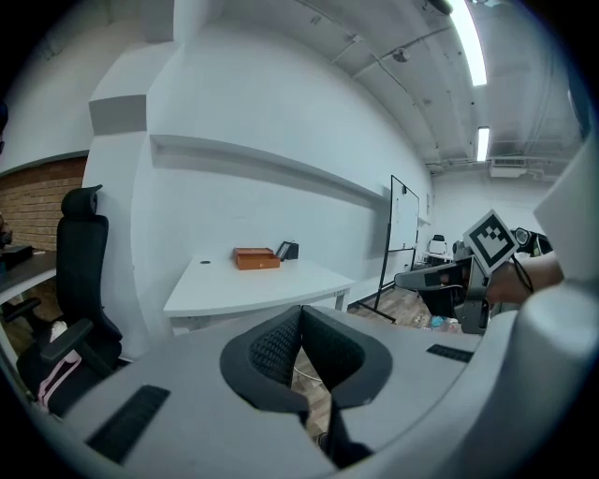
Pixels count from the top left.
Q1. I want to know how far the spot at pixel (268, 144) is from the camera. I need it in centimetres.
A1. 88.6 centimetres

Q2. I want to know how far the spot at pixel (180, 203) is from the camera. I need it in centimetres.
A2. 77.9 centimetres

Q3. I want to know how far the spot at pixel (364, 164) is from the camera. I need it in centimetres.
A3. 149.0 centimetres

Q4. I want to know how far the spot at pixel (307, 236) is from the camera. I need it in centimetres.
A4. 136.0 centimetres

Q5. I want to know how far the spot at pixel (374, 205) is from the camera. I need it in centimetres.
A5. 193.6 centimetres

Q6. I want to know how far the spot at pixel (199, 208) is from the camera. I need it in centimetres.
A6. 85.5 centimetres

